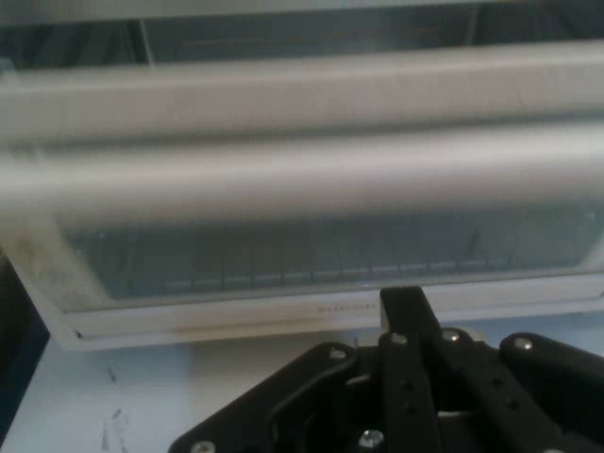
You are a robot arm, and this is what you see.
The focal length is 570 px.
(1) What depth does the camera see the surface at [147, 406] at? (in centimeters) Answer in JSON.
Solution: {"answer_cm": 42.2}
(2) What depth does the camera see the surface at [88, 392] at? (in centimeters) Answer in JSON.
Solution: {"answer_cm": 43.2}
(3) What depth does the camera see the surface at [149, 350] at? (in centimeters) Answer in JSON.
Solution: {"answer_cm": 45.7}
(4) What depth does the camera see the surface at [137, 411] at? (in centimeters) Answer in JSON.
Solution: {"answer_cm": 41.9}
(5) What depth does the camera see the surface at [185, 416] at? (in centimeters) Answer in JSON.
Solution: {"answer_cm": 41.5}
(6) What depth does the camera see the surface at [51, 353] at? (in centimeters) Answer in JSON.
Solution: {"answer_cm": 45.8}
